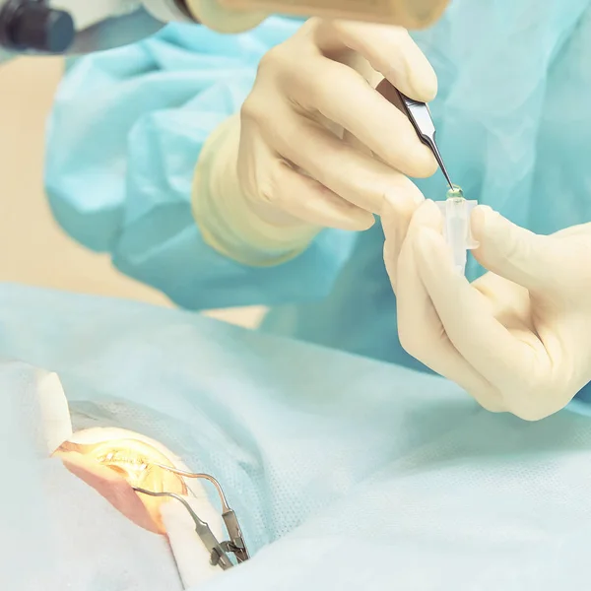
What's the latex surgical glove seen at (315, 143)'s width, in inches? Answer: 4.1 inches
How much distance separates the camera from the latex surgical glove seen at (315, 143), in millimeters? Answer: Roughly 711 millimeters.
